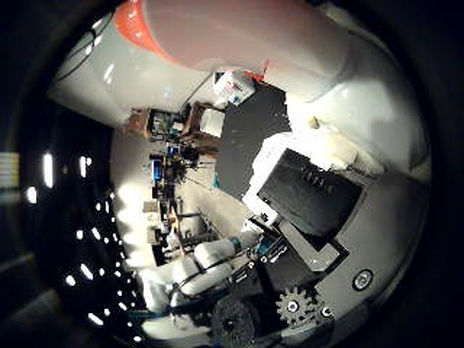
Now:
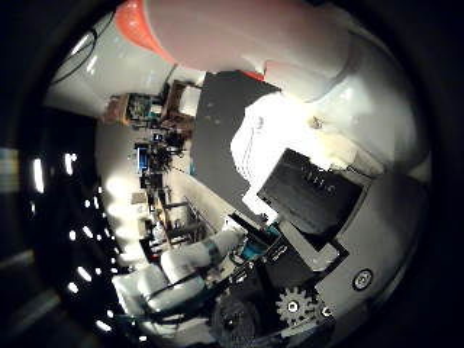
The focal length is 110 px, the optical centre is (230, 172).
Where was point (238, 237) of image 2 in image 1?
[255, 236]
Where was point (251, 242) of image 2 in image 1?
[267, 241]
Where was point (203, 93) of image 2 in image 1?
[227, 120]
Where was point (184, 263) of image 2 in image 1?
[215, 253]
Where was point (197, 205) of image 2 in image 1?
[210, 216]
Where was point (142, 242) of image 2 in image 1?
[154, 248]
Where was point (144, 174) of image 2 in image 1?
[157, 185]
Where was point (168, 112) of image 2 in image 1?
[190, 130]
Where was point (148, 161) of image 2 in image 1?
[162, 172]
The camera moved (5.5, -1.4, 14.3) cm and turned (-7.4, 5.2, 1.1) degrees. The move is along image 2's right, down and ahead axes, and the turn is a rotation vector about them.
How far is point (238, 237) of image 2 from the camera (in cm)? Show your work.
Match in image 1: (255, 236)
Lens distortion: too large to triangulate
Depth by eye ≈ 43.4 cm
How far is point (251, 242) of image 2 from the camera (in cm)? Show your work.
Match in image 1: (267, 241)
Lens distortion: too large to triangulate
Depth by eye ≈ 39.6 cm
